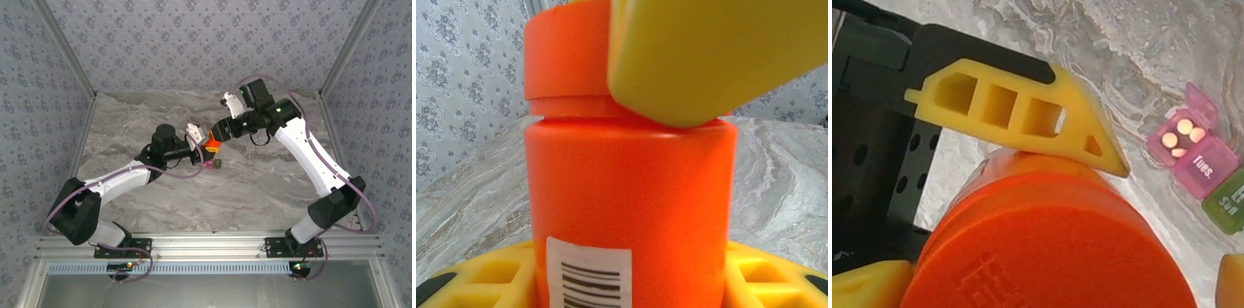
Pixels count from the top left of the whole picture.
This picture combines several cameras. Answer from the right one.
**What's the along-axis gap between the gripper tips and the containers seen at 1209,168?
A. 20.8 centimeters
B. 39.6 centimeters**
A. 20.8 centimeters

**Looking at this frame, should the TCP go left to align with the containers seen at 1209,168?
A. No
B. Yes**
A. No

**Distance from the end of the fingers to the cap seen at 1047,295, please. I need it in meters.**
0.021 meters

